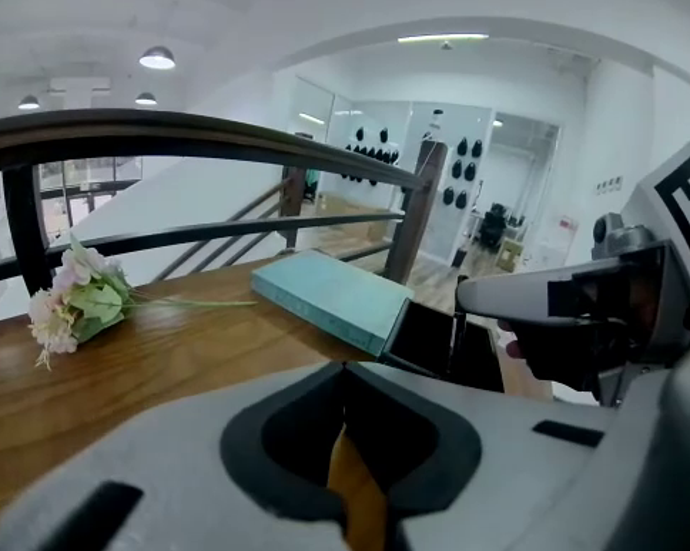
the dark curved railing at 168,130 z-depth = 25.2 centimeters.
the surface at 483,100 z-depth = 213.1 centimeters.
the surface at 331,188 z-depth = 375.8 centimeters.
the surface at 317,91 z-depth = 282.0 centimeters.
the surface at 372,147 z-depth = 336.8 centimeters.
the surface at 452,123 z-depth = 250.4 centimeters.
